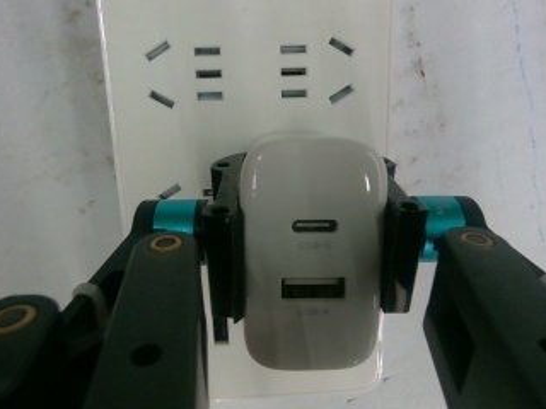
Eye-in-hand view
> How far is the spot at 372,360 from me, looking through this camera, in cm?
That's 13.2cm.
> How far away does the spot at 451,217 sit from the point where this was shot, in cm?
The spot at 451,217 sits about 9.0cm away.
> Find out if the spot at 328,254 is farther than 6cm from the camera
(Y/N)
Y
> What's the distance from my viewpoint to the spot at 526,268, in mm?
Looks like 68mm.
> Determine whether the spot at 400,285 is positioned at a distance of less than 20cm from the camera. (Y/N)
Y
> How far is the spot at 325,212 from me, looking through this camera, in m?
Its depth is about 0.089m.
